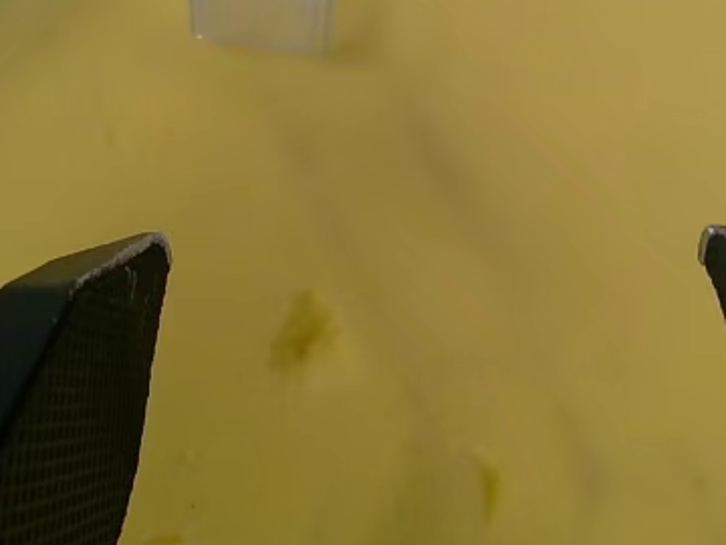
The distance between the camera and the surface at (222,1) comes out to 0.192 meters.
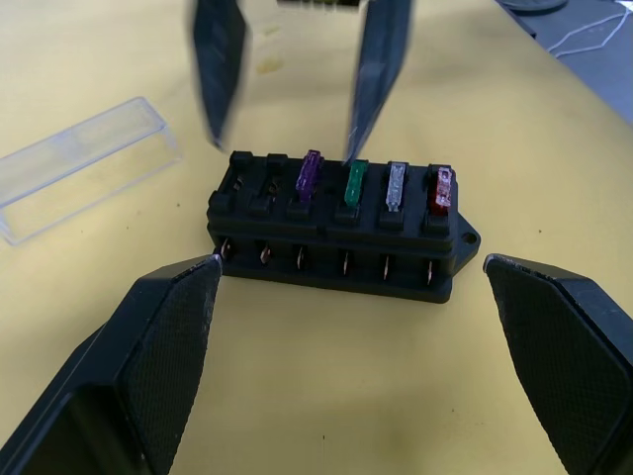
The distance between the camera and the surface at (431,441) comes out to 0.108 meters.
